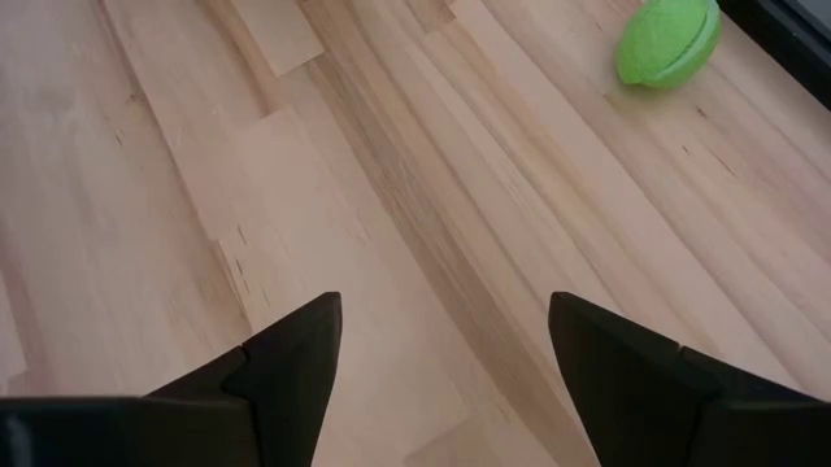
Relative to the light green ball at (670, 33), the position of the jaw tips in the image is lower.
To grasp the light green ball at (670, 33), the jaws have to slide right.
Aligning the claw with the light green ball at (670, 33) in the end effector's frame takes 14 centimeters to the right and 8 centimeters up.
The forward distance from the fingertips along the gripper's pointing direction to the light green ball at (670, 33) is 18 centimeters.
